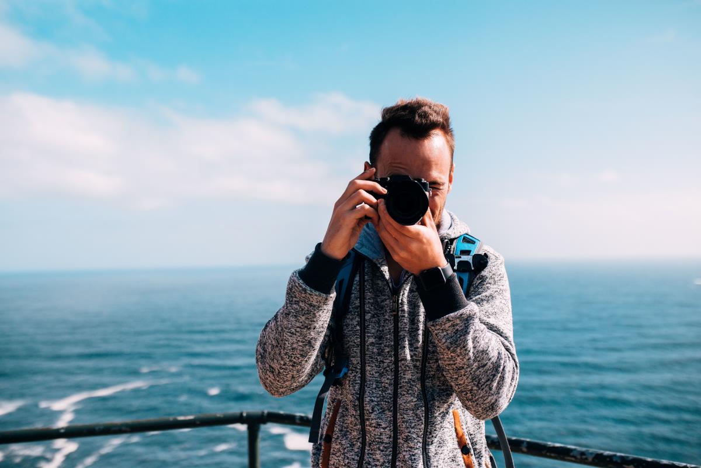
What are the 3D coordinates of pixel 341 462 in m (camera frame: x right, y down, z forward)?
(-0.03, 0.79, 1.54)

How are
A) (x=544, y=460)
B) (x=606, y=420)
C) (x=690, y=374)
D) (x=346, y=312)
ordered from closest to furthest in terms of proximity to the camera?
(x=346, y=312) < (x=544, y=460) < (x=606, y=420) < (x=690, y=374)

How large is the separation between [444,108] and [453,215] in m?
0.43

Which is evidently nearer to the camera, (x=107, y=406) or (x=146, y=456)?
(x=146, y=456)

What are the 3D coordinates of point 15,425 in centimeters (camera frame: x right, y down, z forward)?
(-2641, 1503, 3516)

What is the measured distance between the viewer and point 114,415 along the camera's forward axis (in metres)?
38.1

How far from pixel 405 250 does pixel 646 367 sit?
207ft

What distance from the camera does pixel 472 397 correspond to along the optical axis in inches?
55.2

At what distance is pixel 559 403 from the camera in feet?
133

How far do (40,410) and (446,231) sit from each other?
48775mm

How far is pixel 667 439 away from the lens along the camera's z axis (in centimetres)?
3419

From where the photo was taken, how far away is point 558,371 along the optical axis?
163ft

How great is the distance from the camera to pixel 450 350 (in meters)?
1.35

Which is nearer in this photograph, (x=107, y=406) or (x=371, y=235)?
(x=371, y=235)

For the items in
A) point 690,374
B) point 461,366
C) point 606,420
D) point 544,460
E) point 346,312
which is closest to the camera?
point 461,366

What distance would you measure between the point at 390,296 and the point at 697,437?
146 ft

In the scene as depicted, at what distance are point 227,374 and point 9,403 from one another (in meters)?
19.5

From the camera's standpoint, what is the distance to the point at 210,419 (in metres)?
2.38

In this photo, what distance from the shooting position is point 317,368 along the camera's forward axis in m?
1.65

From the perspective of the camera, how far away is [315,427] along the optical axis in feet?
5.03

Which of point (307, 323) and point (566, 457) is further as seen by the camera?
point (566, 457)

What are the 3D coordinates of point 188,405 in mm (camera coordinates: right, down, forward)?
(-14164, 14930, 38969)

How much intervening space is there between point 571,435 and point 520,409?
221 inches
